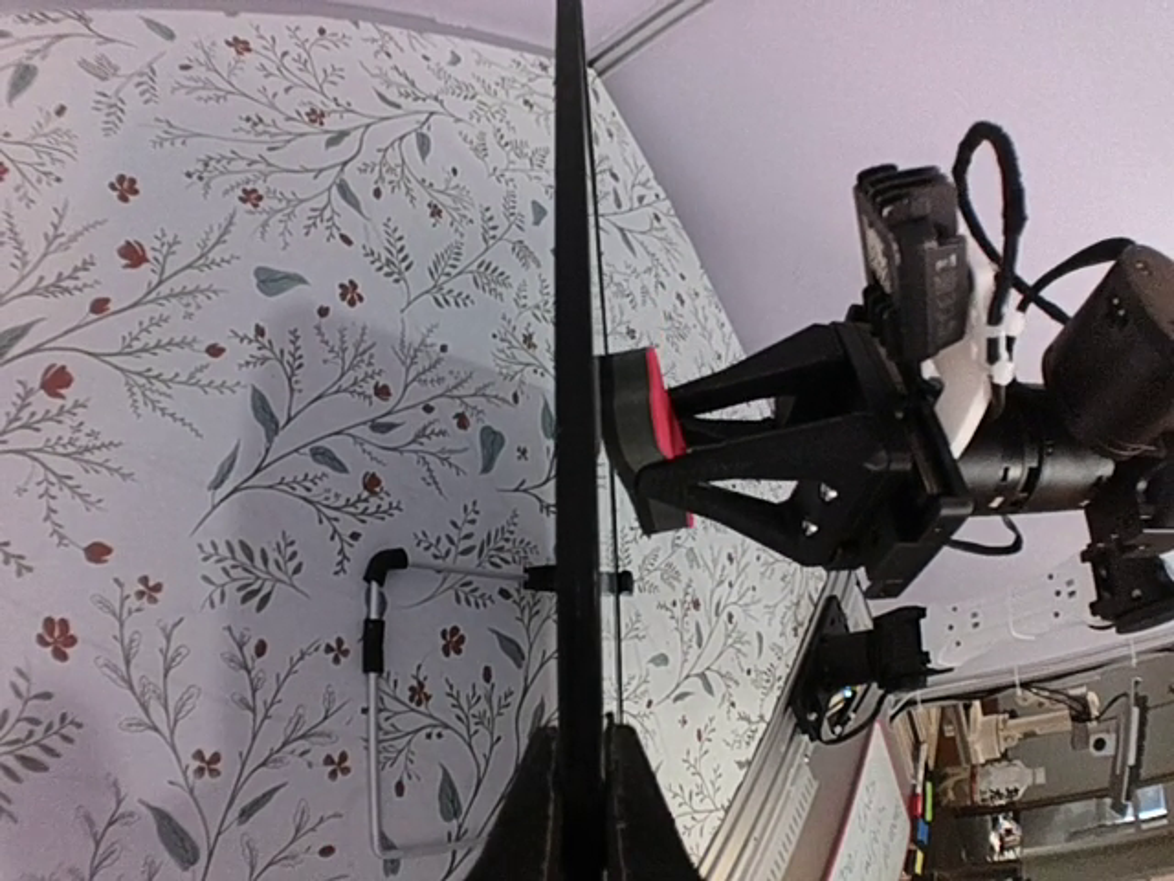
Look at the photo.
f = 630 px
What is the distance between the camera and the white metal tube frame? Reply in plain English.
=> The depth is 0.299 m.
